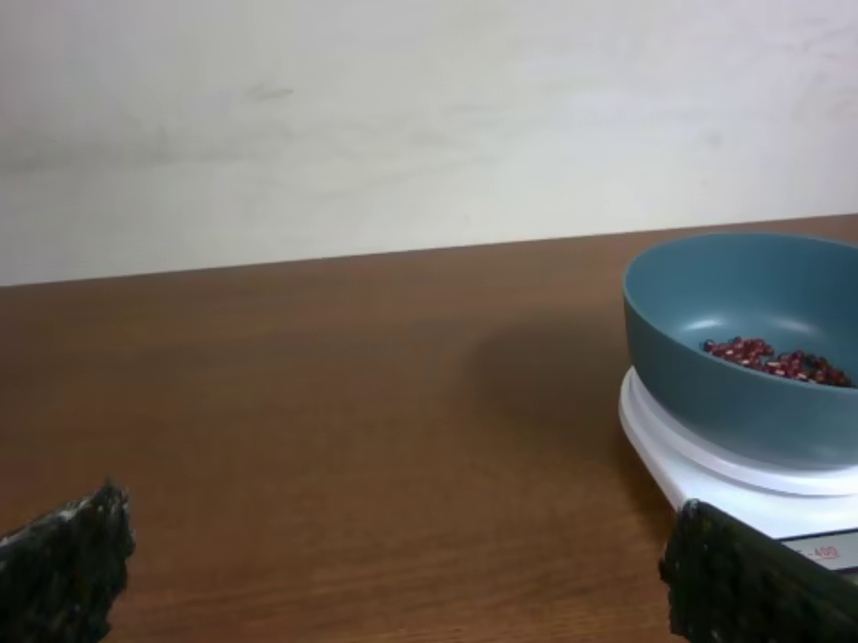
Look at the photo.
Prompt: Current distance from fingertips to the bowl at pixel (833, 300)? Use centimeters.
Response: 36.5 cm

